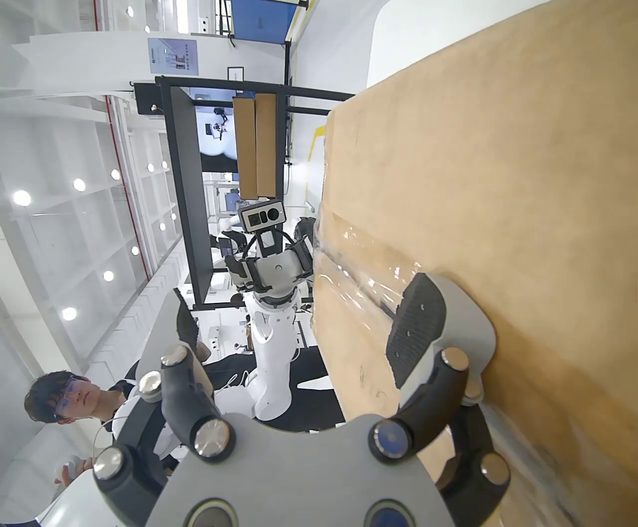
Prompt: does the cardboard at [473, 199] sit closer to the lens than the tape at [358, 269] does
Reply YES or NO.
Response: YES

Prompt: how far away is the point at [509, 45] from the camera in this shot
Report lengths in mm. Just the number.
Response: 72

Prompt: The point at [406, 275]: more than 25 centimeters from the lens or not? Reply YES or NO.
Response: NO

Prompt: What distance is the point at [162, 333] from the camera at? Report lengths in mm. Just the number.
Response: 89

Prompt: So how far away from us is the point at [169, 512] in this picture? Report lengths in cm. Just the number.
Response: 4.3

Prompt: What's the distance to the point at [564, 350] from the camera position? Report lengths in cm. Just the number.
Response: 6.5

